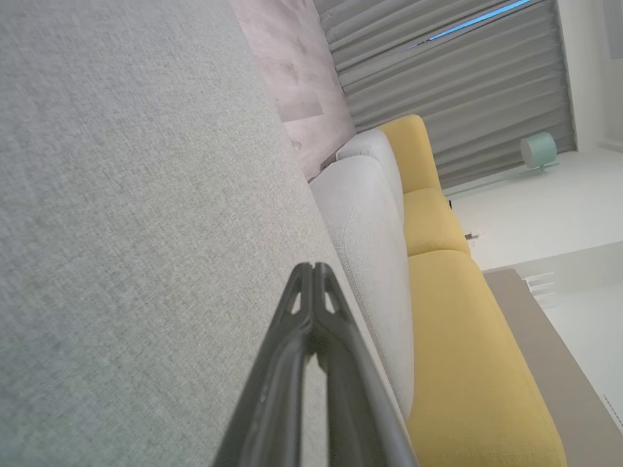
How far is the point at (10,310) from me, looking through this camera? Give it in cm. 9.1cm
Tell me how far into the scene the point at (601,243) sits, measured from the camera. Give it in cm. 168.0cm
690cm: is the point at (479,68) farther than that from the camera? No
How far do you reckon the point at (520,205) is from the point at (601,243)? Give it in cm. 86.4cm
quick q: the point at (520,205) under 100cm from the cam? No
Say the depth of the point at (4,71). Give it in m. 0.107m
